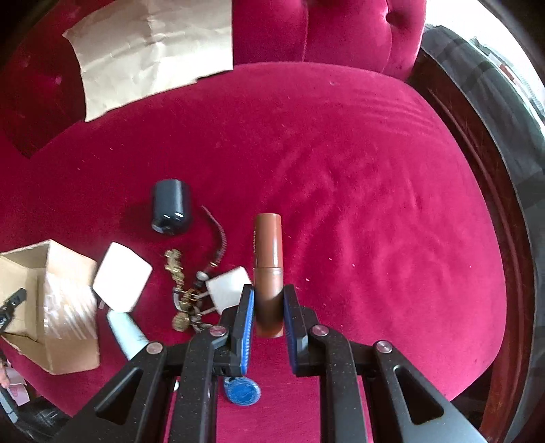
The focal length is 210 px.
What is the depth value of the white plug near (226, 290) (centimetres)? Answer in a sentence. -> The distance between the lens and the white plug near (226, 290) is 14.1 centimetres.
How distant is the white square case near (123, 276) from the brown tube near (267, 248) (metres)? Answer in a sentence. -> Going straight from the brown tube near (267, 248) to the white square case near (123, 276) covers 0.129 metres.
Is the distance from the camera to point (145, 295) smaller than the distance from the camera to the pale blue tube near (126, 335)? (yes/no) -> No
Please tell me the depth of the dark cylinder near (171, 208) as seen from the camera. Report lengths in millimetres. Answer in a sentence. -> The z-distance from the camera to the dark cylinder near (171, 208) is 150 millimetres.
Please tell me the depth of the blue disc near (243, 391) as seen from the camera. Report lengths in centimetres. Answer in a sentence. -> The depth of the blue disc near (243, 391) is 13.3 centimetres.
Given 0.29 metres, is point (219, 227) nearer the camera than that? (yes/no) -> Yes
